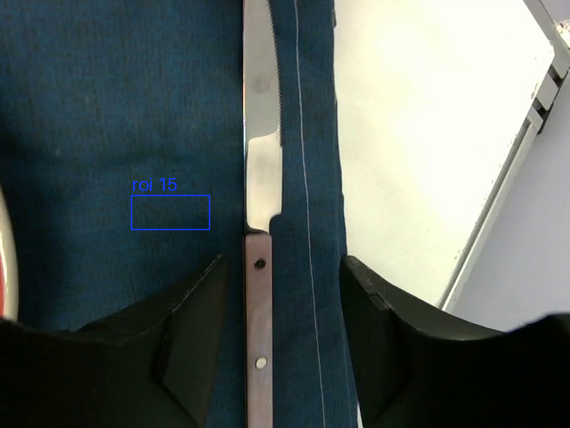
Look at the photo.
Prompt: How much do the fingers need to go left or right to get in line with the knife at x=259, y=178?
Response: left by 0.010 metres

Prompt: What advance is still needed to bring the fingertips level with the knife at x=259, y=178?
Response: 0.028 metres

